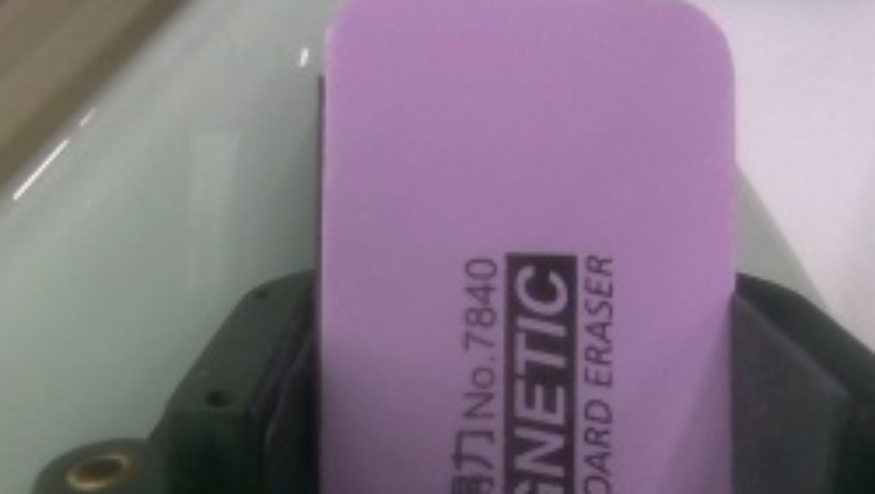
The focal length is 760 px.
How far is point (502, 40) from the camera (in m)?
0.08
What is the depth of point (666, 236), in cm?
8.3
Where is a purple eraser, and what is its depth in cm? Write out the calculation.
Pixel: (526, 278)
Edge pixels: (320, 341), (726, 341)
Size in pixels = 726 - 320 = 406 px
True size: about 4.4 cm
Distance = focal length * true size / size in pixels = 760 * 4.4 / 406 = 8.2 cm
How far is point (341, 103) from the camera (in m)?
0.08
